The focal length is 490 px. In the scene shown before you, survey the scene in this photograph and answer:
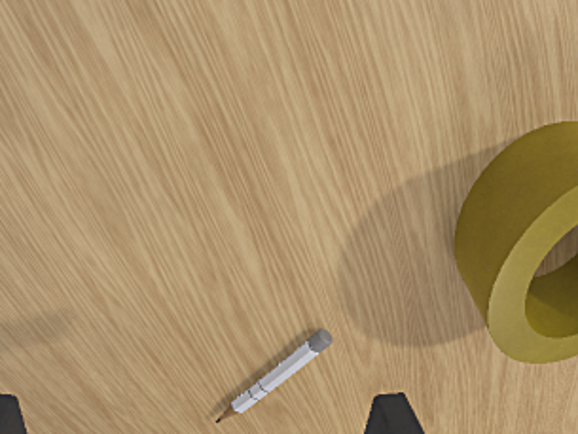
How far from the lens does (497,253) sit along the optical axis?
198 millimetres

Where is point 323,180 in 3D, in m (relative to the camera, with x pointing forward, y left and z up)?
(0.220, -0.015, 0.016)

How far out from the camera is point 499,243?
198mm

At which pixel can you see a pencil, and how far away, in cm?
(279, 374), 27.4 cm

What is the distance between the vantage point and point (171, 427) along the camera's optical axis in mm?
314

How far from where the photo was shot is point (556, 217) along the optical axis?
182mm

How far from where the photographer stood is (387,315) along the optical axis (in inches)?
10.56

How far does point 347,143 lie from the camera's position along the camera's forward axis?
21.1 centimetres

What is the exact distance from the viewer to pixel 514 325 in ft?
0.700

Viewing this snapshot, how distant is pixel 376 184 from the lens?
0.223 m
